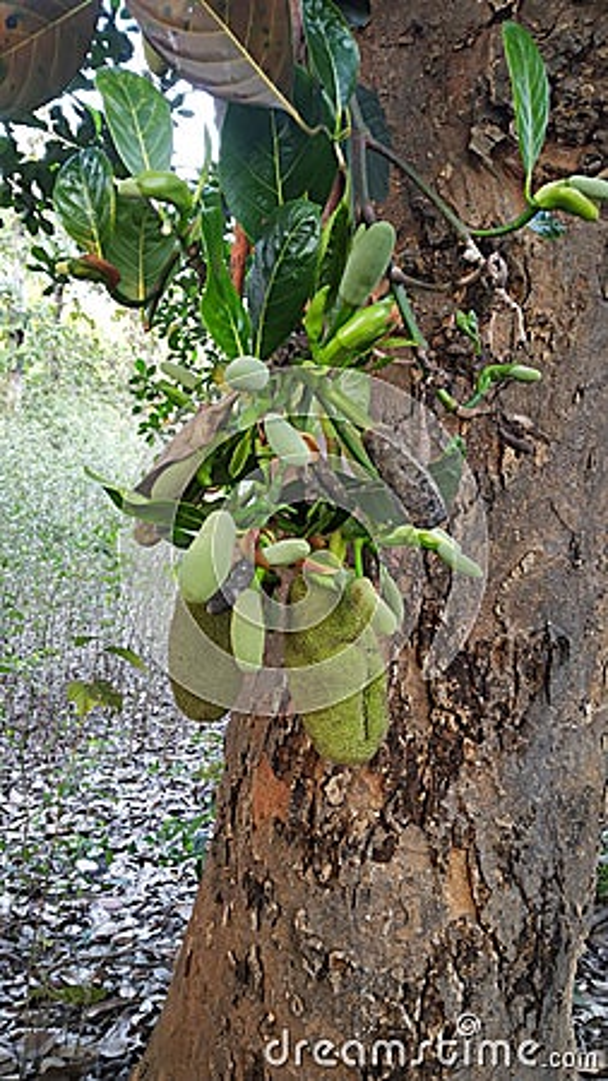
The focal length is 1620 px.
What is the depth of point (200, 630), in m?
1.183
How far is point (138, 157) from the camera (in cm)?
119.4
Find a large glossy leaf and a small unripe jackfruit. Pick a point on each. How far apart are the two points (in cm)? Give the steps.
Large glossy leaf: pixel (527, 92), depth ≈ 116.4 cm
Small unripe jackfruit: pixel (203, 661), depth ≈ 119.3 cm
Difference in the image plane ≈ 47.3 cm
Depth difference = 119.3 - 116.4 = 2.9 cm
Straight-line distance = √(difference in the image plane² + depth difference²) = √(47.3² + 2.9²) = 47.4 cm
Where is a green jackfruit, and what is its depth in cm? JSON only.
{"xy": [337, 671], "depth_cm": 115.5}
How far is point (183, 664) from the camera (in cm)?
119.5
